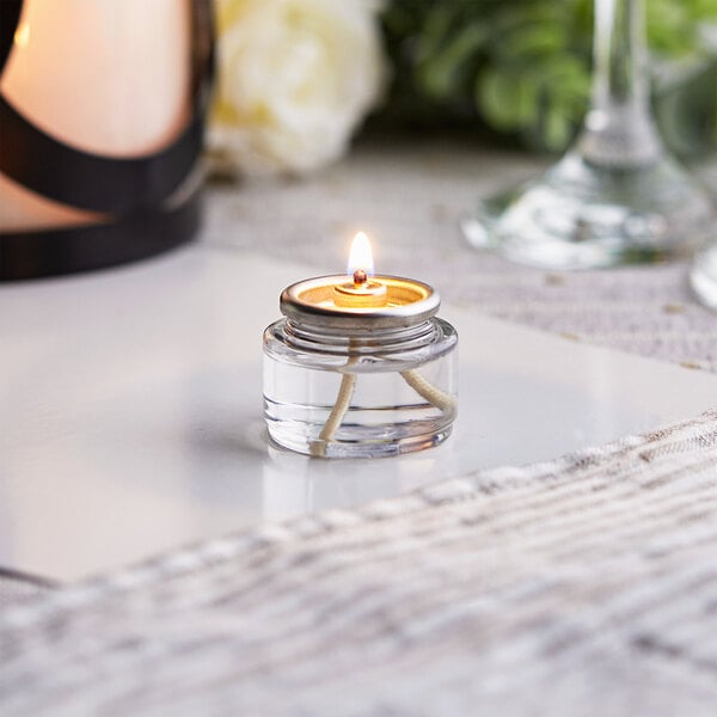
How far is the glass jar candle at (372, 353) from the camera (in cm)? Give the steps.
Opposite edges: (262, 364), (457, 364)
Actual size ≈ 4.2 cm
Apparent size = 457 - 262 = 195 px
Focal length ≈ 2630 px
Distance from the camera = focal length * actual size / apparent size = 2630 * 4.2 / 195 = 56.6 cm
